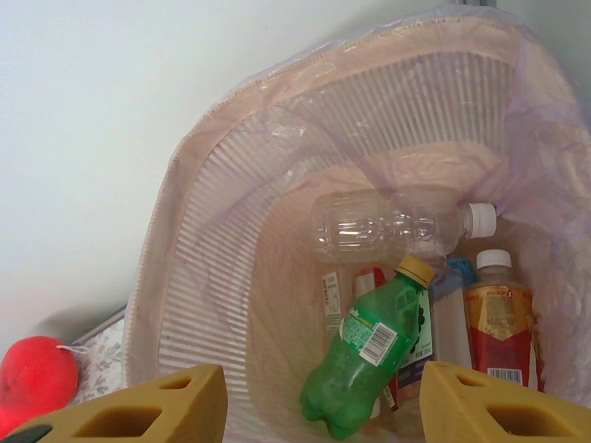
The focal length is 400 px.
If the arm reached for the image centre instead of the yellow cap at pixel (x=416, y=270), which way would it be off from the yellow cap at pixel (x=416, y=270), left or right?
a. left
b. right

a

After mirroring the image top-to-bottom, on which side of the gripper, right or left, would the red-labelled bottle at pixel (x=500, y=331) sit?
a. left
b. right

b

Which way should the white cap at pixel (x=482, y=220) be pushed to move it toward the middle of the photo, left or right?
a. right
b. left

b

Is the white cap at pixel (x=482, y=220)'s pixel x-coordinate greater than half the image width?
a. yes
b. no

a

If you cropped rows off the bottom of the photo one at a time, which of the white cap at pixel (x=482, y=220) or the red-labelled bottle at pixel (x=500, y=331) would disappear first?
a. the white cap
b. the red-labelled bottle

b

